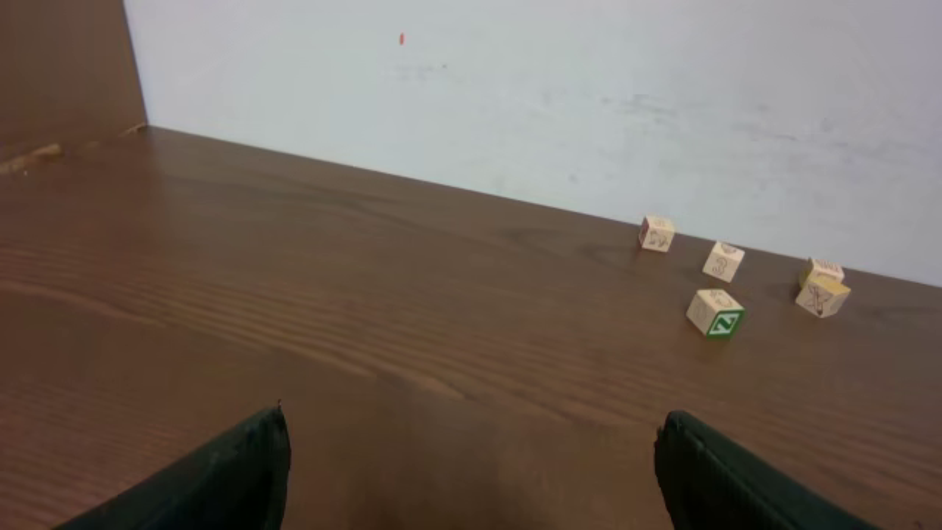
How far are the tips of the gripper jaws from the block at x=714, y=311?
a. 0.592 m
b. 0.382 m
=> b. 0.382 m
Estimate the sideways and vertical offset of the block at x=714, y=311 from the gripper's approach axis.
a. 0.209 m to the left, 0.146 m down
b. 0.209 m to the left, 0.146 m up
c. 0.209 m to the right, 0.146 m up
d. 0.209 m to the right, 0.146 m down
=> d. 0.209 m to the right, 0.146 m down
